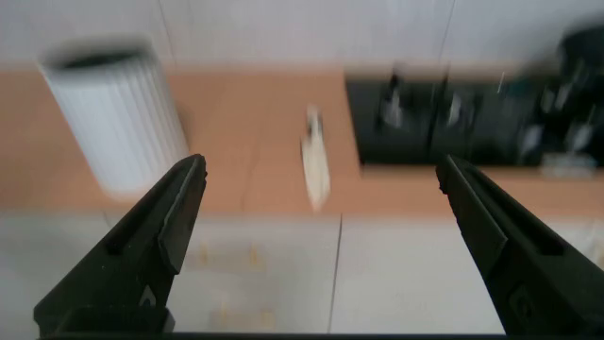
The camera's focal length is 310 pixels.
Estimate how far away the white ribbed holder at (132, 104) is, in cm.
42.0
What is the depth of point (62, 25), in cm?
87.1
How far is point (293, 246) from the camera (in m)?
0.577
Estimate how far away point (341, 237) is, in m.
0.553
